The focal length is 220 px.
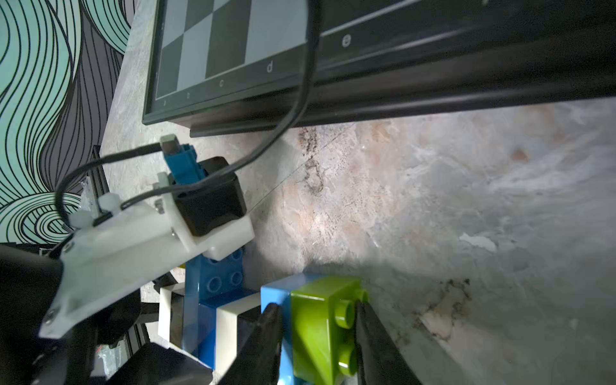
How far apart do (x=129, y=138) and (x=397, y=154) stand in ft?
1.39

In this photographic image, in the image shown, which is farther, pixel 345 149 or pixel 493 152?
pixel 345 149

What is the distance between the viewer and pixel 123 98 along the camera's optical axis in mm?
388

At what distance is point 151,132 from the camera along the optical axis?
0.29 metres

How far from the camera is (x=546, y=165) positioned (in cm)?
7.2

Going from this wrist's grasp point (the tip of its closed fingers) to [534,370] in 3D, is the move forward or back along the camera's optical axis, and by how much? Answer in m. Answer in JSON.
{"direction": "back", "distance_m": 0.023}

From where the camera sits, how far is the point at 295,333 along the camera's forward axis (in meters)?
0.09

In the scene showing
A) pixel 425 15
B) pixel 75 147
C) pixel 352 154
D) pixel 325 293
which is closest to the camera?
pixel 425 15

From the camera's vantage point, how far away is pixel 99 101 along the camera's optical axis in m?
0.43

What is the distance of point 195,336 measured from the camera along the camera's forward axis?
134 mm

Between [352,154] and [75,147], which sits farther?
[75,147]

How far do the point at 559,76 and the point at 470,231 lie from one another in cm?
5.3

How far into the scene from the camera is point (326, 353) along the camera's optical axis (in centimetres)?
8.0

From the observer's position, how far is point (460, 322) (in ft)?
0.27

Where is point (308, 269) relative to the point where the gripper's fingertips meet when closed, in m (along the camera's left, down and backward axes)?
(0.004, -0.008, -0.028)

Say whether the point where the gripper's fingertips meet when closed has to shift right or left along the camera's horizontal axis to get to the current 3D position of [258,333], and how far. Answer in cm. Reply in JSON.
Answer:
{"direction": "left", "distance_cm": 2.0}

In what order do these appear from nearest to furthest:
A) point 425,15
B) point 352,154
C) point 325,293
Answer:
point 425,15, point 325,293, point 352,154

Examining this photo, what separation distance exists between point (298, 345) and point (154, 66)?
22.6cm

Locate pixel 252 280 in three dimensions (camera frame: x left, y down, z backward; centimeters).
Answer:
(4.2, 5.8, -14.8)

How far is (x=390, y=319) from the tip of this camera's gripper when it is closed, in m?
0.03

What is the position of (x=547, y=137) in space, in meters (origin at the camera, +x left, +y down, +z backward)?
(-0.078, -0.016, -0.072)

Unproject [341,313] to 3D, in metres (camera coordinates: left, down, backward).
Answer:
(-0.011, 0.044, -0.083)

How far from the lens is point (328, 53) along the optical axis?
0.08 m

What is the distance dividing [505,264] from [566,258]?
0.61 inches

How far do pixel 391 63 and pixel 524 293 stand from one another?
0.284ft

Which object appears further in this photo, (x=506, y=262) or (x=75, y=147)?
(x=75, y=147)
